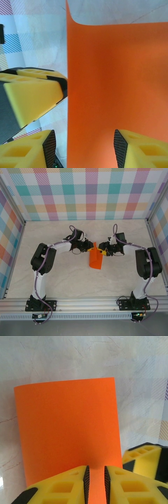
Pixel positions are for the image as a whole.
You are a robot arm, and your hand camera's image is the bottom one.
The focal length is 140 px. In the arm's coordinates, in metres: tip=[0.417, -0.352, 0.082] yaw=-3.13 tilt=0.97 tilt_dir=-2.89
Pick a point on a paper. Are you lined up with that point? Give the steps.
Paper: pixel (68, 427)
Where the gripper would land, going straight down: (88, 469)
Gap right in the picture ≈ -0.005 m
Gap up in the picture ≈ 0.030 m
Picture right, in the arm's axes = (cos(yaw), sin(yaw)) = (cos(-3.13), sin(-3.13)) = (-1.000, -0.012)
Picture up, in the arm's axes = (-sin(yaw), cos(yaw)) = (0.012, -1.000)
Move = gap right * picture right + gap up * picture up = -0.005 * (-1.000, -0.012) + 0.030 * (0.012, -1.000) = (0.005, -0.030) m
Goal = tip + move = (0.417, -0.352) + (0.005, -0.030) = (0.422, -0.382) m
Length of the move = sqrt(0.005^2 + (-0.030)^2) = 0.030 m
Lined up (within 0.02 m)? 0.030 >= 0.02, so no
